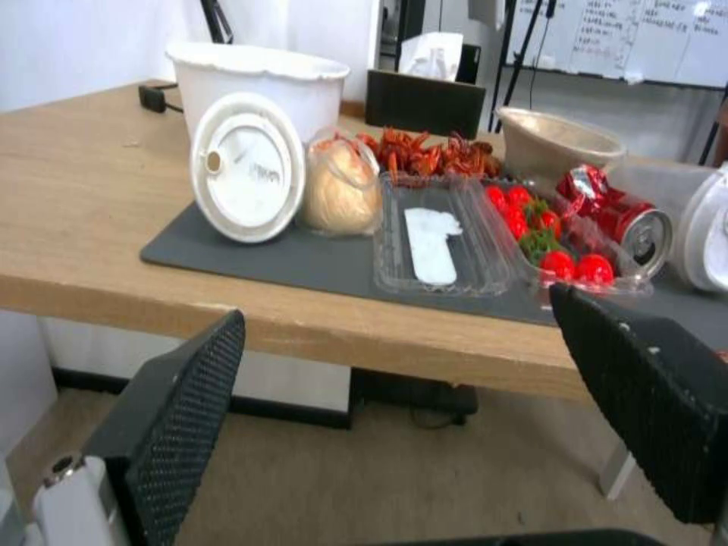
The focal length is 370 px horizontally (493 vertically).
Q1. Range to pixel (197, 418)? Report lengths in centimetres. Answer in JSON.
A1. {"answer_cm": 8.9}

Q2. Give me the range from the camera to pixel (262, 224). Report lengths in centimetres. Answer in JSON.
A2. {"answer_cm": 30.0}

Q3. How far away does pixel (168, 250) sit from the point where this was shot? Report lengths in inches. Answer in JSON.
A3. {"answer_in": 11.5}

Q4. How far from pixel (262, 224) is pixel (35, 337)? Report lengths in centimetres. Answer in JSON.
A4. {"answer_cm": 112.6}

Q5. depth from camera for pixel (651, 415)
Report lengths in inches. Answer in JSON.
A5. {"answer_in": 3.1}

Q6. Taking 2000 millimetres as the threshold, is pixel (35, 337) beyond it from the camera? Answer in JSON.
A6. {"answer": false}

